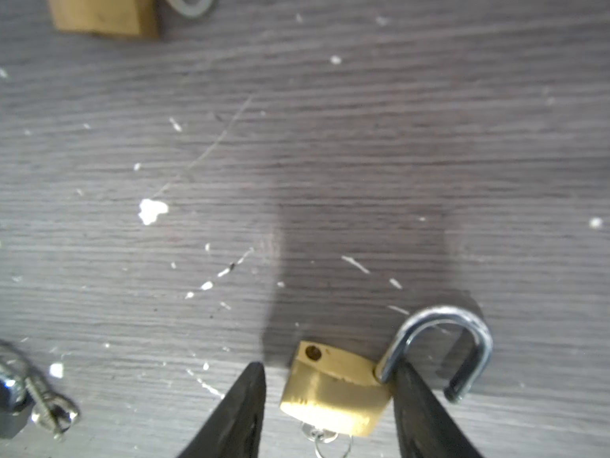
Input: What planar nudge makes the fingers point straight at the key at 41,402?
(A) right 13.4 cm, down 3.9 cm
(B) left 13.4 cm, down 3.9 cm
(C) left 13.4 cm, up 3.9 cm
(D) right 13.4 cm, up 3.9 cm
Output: B
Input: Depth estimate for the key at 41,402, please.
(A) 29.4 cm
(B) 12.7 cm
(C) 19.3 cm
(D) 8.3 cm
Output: B
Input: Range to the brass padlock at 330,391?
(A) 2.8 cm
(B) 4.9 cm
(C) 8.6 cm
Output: C
